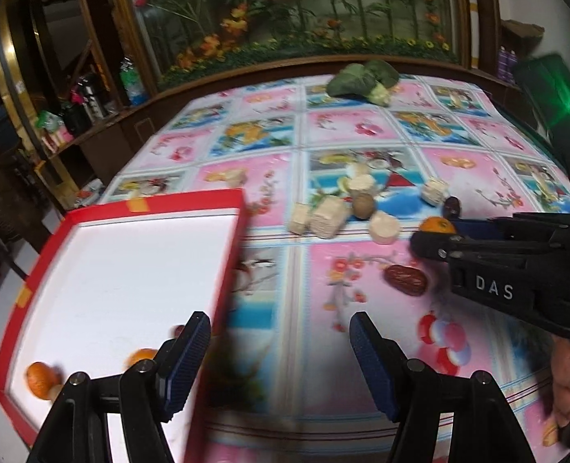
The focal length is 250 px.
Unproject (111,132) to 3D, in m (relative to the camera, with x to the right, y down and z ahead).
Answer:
(-0.997, -0.601, 1.130)

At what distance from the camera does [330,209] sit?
0.613 ft

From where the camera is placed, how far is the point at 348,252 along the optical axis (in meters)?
0.18

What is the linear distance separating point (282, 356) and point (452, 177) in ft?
0.82

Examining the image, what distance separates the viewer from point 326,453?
0.09 meters

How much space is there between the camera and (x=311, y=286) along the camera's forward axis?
0.17 m

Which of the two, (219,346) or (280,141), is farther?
(280,141)

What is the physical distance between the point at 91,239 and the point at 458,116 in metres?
0.62

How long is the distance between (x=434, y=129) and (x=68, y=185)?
2.33 metres

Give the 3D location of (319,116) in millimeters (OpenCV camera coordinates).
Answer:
(56, -189, 381)

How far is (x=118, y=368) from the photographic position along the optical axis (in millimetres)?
132

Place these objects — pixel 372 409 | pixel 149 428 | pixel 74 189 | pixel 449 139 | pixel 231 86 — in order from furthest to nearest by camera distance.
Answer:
pixel 74 189
pixel 231 86
pixel 449 139
pixel 372 409
pixel 149 428

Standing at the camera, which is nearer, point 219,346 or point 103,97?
point 219,346

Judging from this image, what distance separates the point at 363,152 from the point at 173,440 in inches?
12.82

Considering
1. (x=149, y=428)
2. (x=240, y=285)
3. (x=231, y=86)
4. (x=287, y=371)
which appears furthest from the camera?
(x=231, y=86)

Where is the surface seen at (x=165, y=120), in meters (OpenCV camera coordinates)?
(-0.694, -0.666, 1.265)

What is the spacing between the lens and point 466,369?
10.6 cm

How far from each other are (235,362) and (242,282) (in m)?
0.06

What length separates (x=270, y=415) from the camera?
11.3 centimetres

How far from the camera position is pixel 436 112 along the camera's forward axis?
0.37 m

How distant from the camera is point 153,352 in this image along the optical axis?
11.9 centimetres

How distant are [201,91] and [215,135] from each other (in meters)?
1.01
